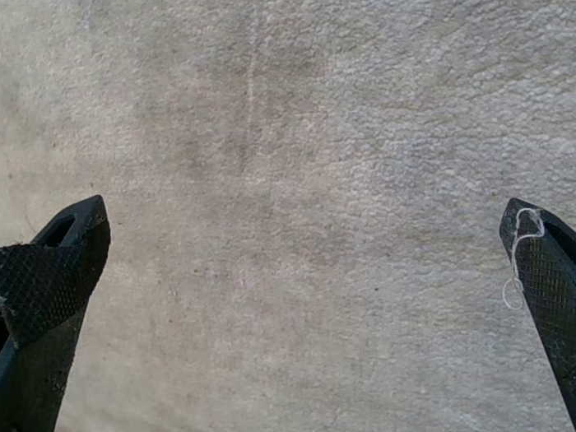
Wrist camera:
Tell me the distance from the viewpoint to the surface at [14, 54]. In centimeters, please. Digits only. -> 50.5
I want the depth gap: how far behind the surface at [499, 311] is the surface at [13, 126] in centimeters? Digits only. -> 22.3
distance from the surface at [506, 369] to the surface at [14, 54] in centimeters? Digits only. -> 50.1
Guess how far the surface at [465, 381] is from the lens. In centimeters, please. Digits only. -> 34.0
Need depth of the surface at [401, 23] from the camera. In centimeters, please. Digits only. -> 30.5
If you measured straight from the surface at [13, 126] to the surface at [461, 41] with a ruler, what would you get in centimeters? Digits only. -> 45.1
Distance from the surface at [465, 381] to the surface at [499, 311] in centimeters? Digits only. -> 5.6
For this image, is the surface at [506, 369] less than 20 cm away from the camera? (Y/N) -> N
